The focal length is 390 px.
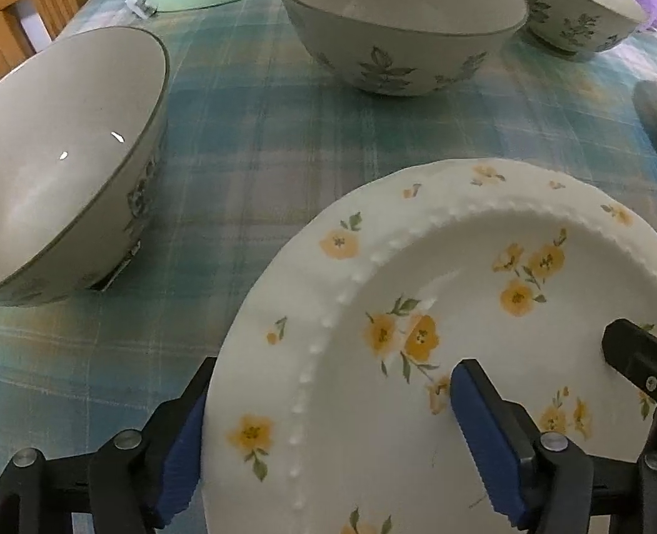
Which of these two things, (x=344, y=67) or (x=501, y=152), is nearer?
(x=344, y=67)

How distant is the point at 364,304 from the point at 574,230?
87 mm

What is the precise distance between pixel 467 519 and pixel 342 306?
0.087 meters

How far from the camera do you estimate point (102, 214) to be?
9.2 cm

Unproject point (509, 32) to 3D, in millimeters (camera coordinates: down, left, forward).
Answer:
(-99, -76, 127)

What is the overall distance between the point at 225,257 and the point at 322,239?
0.195ft

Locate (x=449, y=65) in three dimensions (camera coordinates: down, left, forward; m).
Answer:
(-0.085, -0.050, 0.140)

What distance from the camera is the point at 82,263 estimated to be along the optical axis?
0.326ft

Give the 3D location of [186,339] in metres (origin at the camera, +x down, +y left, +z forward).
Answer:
(0.028, 0.056, 0.142)

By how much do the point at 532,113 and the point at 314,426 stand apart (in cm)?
21.4

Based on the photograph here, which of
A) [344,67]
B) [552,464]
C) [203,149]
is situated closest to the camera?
[552,464]

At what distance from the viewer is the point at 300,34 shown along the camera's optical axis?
0.509 ft

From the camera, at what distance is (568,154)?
185 millimetres

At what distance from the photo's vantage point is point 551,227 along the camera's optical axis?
124 millimetres

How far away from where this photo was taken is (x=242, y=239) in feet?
0.526

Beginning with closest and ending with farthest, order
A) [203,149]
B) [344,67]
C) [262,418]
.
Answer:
[262,418], [344,67], [203,149]

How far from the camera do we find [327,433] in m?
0.099

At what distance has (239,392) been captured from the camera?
3.69 inches

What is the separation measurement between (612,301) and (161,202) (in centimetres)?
20.5

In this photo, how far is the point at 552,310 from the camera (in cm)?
13.1

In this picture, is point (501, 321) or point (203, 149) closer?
point (501, 321)

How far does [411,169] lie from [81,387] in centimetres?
15.8

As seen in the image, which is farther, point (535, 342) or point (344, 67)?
point (344, 67)
